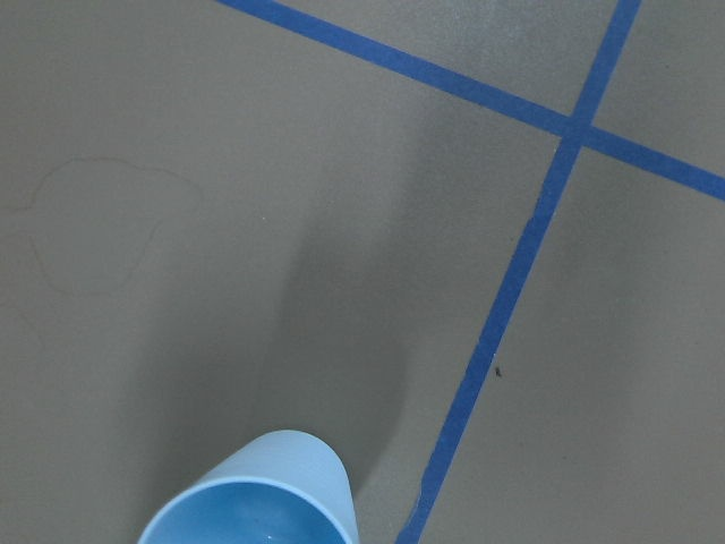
How far does the camera sit from the surface at (73, 254)? Reply in plain English. The z-distance from the camera to the surface at (73, 254) is 25.1 cm.
Guess how far the surface at (196, 525) is from the lens. Reply in plain English. From the viewpoint of this photo, the surface at (196, 525) is 20.4 cm away.
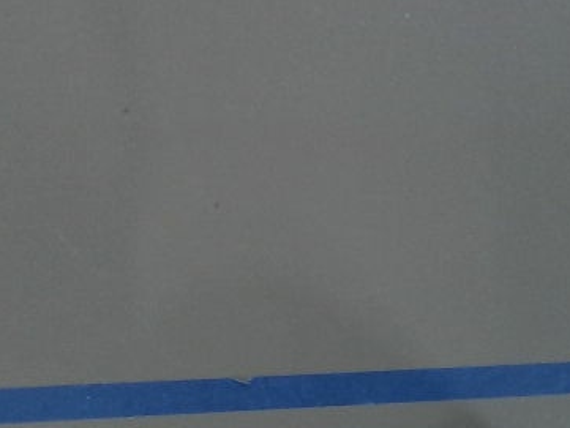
How far does the camera sit from the surface at (188, 343)? Reply in plain English. The z-distance from the camera to the surface at (188, 343) is 21.1 cm.
Guess how far the surface at (430, 269) is from the lens. Reply in plain English. From the viewpoint of this photo, the surface at (430, 269) is 21.6 cm away.
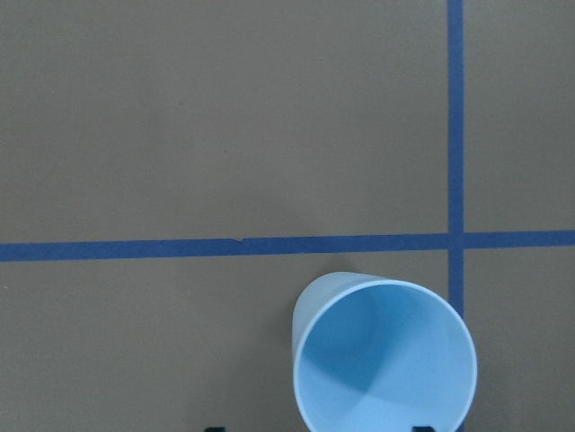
How far does the camera sit from the surface at (513, 112)? Reply in plain English. The z-distance from the camera to the surface at (513, 112) is 26.0 cm.
Guess how far the surface at (127, 269) is from the lens. Reply in plain English. From the viewpoint of this photo, the surface at (127, 269) is 23.6 cm away.
